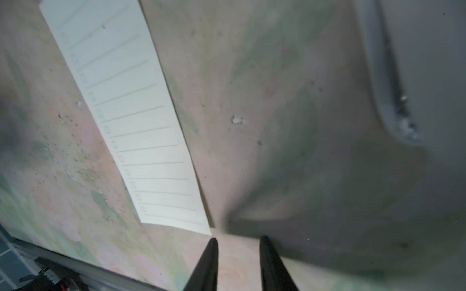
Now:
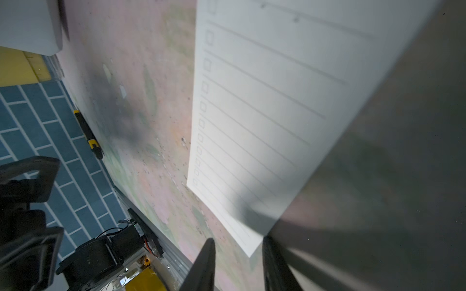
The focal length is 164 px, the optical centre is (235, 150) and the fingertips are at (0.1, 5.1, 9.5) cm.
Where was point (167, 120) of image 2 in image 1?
[42, 102]
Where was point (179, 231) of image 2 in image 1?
[93, 238]
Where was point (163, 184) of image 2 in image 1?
[61, 185]
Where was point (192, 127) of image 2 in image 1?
[63, 96]
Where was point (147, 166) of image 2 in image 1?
[39, 173]
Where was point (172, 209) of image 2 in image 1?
[78, 212]
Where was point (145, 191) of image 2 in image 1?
[48, 211]
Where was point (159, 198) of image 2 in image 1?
[62, 209]
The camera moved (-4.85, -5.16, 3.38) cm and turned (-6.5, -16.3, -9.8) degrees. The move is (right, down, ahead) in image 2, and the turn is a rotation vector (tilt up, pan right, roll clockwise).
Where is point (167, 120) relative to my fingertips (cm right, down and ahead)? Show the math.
In image 1: (42, 102)
Lens distortion: small
Without the rotation = (42, 102) rotated by (6.5, 16.3, 9.8) degrees = (131, 71)
Disparity in y = 71 - 120 = -49 px
Pixels from centre = 71 - 150 = -79 px
Depth = (focal length × move down - pixels from centre × move ahead) / disparity = (164 × (-5.16) - (-79) × 3.38) / (-49) = (-846.24 - (-267.02)) / (-49) = -579.22 / (-49) = 11.8 cm
Right of the camera ≈ -4.9 cm
Down from the camera ≈ -2.0 cm
From the fingertips = (right, down, depth) - fingertips = (-4.9, -2.0, 11.8) - (0.1, 5.1, 9.5) = (-5.0, -7.1, 2.3) cm
Would closing now pinch that exact spot? no
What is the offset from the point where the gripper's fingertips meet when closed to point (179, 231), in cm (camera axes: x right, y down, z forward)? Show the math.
In image 1: (93, 238)
Lens distortion: small
Without the rotation = (93, 238) rotated by (6.5, 16.3, 9.8) degrees = (155, 186)
Disparity in y = 186 - 231 = -45 px
Pixels from centre = 186 - 150 = 36 px
Depth = (focal length × move down - pixels from centre × move ahead) / disparity = (164 × (-5.16) - 36 × 3.38) / (-45) = (-846.24 - 121.68) / (-45) = -967.92 / (-45) = 21.5 cm
Right of the camera ≈ -7.3 cm
Down from the camera ≈ 9.9 cm
From the fingertips = (right, down, depth) - fingertips = (-7.3, 9.9, 21.5) - (0.1, 5.1, 9.5) = (-7.4, 4.8, 12.0) cm
Would closing now pinch that exact spot? no
